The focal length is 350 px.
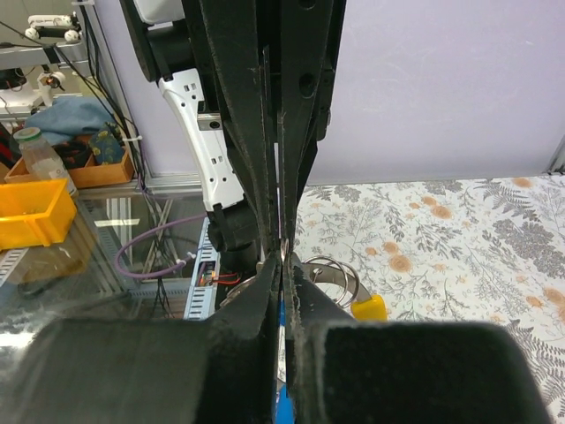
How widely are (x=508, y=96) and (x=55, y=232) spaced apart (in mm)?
971

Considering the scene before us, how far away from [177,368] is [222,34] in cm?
13.6

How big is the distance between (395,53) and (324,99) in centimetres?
59.3

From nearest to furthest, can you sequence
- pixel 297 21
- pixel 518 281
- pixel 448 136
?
pixel 297 21
pixel 518 281
pixel 448 136

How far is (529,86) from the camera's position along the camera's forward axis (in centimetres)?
72.8

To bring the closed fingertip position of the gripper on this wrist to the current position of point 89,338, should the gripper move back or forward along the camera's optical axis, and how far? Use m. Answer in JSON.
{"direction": "back", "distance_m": 0.116}

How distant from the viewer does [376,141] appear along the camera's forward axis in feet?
2.637

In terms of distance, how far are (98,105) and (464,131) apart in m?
0.930

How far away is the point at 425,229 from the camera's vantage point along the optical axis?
2.214ft

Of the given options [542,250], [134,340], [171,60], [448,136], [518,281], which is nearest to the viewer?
[134,340]

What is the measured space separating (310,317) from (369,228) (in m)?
0.624

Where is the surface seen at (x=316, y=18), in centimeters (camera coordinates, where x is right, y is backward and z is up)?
(1.2, -13.6, 7.8)

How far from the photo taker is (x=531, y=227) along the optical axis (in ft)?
2.192

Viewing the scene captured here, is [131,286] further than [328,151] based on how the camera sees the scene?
No

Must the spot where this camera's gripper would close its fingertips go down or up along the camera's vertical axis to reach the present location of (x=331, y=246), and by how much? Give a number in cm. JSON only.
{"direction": "down", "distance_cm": 3.7}

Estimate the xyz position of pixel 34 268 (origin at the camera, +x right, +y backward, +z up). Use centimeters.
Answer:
(-46.1, -62.8, -9.7)

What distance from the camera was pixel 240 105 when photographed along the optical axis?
14.9 cm

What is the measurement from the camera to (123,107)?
71.4 centimetres

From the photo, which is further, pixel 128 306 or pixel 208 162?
pixel 128 306

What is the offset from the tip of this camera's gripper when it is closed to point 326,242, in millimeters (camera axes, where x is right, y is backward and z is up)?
(77, -506, -32)

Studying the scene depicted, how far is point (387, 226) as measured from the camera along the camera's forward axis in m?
0.683

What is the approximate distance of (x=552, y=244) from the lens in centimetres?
63.4

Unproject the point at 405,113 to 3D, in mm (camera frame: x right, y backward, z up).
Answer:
(266, -761, 227)

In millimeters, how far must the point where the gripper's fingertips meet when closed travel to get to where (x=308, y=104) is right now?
68

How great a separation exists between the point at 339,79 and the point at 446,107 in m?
0.250

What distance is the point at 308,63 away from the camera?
5.70 inches

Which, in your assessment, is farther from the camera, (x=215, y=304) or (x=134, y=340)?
(x=215, y=304)
